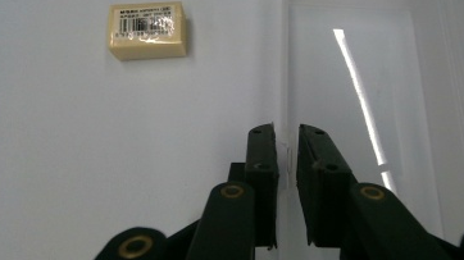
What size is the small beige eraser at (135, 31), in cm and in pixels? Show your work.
Actual size ≈ 3.4 cm
Opposite edges: (107, 33), (185, 29)
Apparent size = √((185 − 107)² + (33 − 29)²) = 78 px
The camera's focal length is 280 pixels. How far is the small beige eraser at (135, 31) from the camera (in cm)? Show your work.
Distance from the camera = focal length × actual size ÷ apparent size = 280 × 3.4 ÷ 78 = 12.2 cm
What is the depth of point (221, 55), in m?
0.134
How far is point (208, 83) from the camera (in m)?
0.130
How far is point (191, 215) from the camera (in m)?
0.114
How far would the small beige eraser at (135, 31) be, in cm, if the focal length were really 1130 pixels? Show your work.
Distance from the camera = focal length × actual size ÷ apparent size = 1130 × 3.4 ÷ 78 = 49.3 cm
